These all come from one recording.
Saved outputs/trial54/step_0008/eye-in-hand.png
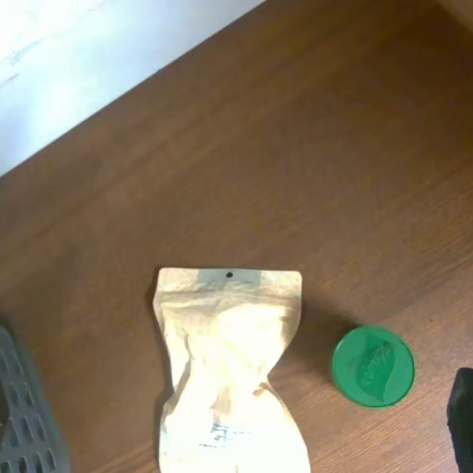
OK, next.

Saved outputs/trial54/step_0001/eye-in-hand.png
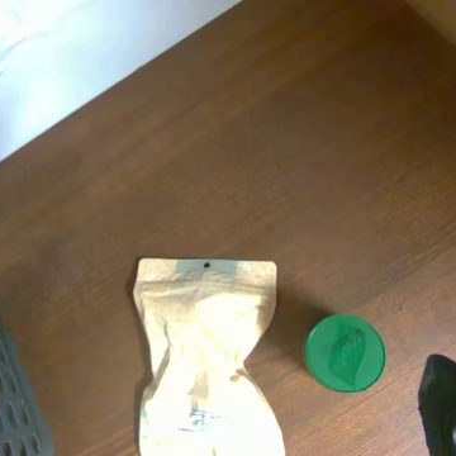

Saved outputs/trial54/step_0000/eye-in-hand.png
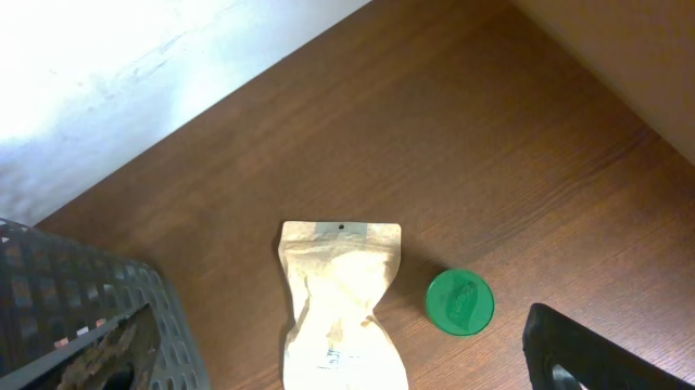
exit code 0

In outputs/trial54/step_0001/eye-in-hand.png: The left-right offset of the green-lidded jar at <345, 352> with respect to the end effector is 113 mm to the right.
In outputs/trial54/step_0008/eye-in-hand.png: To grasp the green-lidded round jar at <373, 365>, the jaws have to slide right.
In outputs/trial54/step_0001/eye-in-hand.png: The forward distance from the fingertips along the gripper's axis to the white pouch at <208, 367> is 239 mm.
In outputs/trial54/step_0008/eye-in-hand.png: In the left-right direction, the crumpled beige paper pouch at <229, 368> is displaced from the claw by 4 mm to the left.
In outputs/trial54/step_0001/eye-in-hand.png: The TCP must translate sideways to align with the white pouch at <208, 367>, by 4 mm to the left.
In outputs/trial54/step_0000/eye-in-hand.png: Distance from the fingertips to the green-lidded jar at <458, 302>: 286 mm.
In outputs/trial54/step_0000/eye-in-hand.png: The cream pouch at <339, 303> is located 327 mm from the end effector's fingertips.
